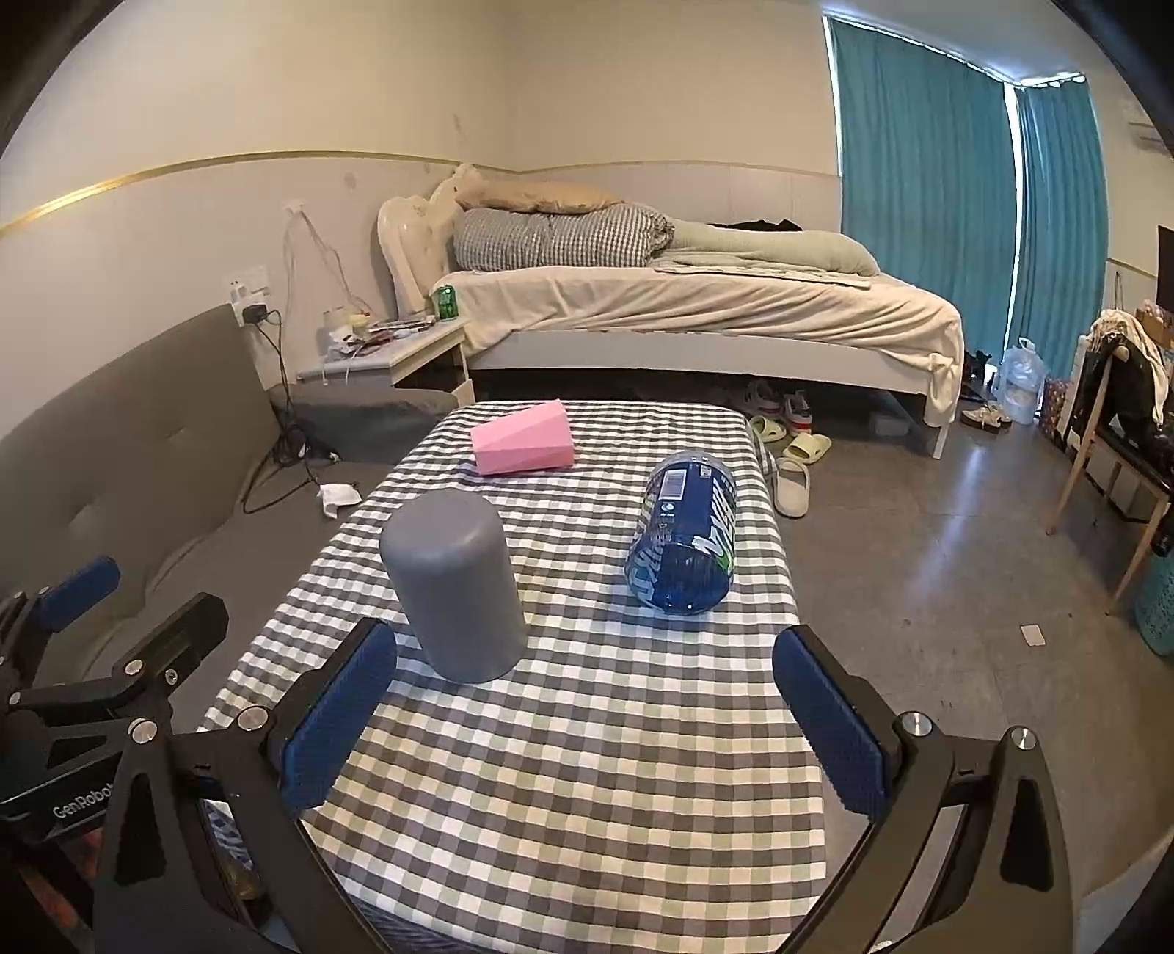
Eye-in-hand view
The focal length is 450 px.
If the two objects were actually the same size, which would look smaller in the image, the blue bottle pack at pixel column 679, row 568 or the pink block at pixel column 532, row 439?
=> the pink block
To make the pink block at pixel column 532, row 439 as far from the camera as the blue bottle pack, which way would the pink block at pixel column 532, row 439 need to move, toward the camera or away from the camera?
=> toward the camera
